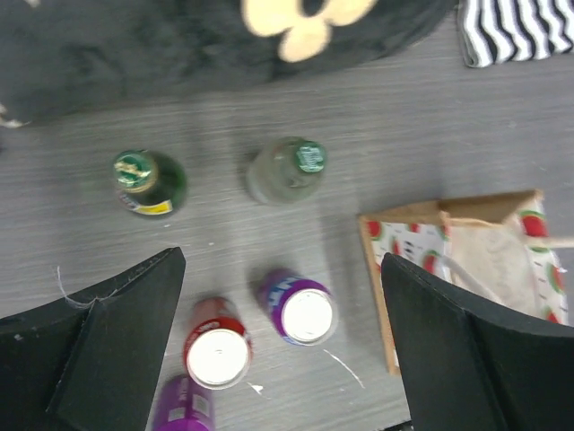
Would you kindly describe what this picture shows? A gripper is held above a grey wood-grain surface with several bottles and cylindrical containers, an open strawberry-patterned carrier, a dark fluffy textile with a flower on it and a piece of striped fabric.
In this picture, how far from the camera is the bag seen at (404, 242), in centimeters? 39.7cm
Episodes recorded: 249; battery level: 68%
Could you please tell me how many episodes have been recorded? 249 episodes
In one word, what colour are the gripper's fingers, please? Black
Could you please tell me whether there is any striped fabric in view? Yes, there is.
